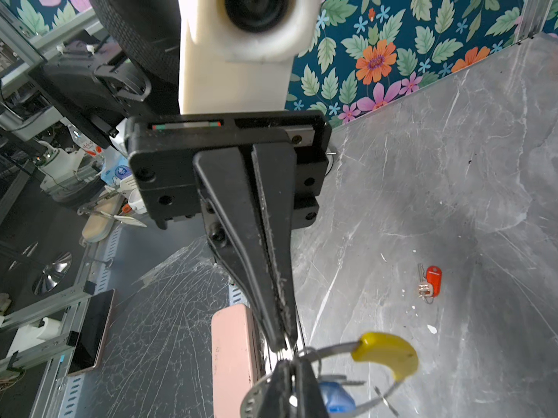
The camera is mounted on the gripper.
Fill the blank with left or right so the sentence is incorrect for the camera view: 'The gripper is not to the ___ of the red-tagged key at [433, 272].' Left.
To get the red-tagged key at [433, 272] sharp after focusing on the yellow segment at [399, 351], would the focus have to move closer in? No.
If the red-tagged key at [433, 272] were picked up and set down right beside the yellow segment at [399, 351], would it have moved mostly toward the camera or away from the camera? Toward the camera.
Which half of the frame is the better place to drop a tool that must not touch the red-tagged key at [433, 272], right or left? Left.
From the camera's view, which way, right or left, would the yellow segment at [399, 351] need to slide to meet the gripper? Left.
